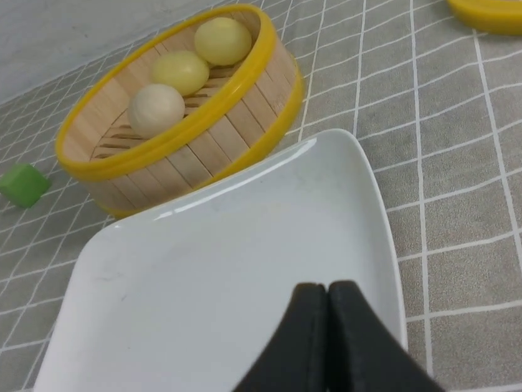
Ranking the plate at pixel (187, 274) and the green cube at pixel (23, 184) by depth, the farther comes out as the green cube.
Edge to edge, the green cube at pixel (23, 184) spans 4.4 cm.
